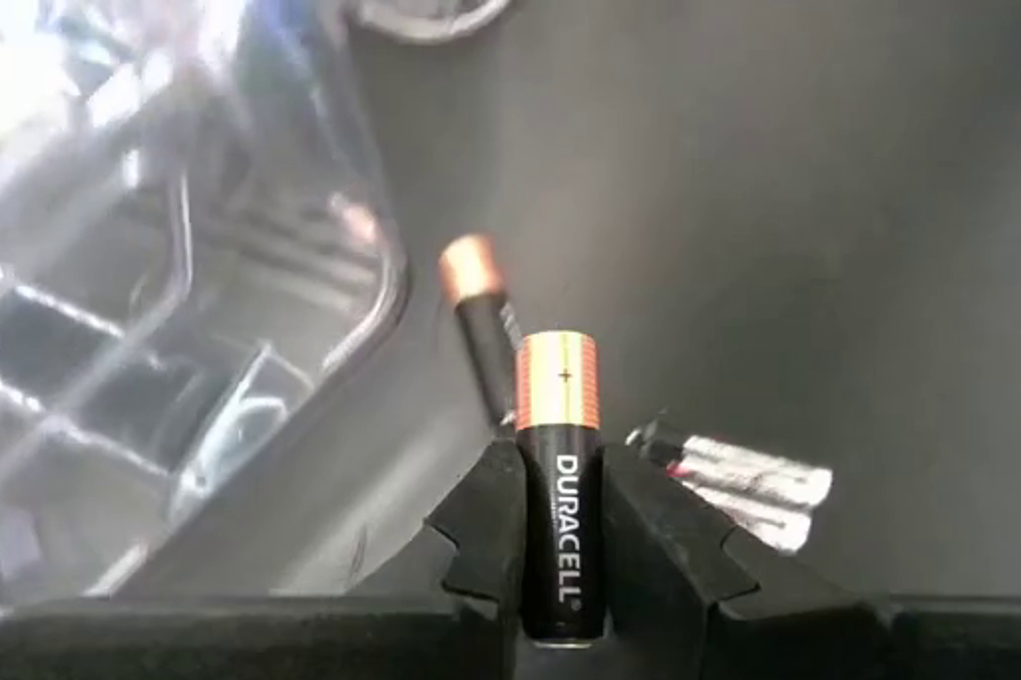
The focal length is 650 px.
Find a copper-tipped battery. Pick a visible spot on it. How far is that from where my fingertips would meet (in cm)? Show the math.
Where the fingertips would meet: pixel (557, 478), depth ≈ 11.0 cm
Copper-tipped battery: pixel (560, 444), depth ≈ 9.4 cm
Forward = object depth - fingertip depth = 9.4 - 11.0 = -1.6 cm
Right of the fingertips ≈ -0.1 cm
Down from the fingertips ≈ -0.8 cm
Straight-line distance = sqrt(forward^2 + right^2 + down^2) = sqrt((-1.6)^2 + (-0.1)^2 + (-0.8)^2) = 1.8 cm
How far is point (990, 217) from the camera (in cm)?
16.7
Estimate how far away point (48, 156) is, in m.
0.198
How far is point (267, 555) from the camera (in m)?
0.153
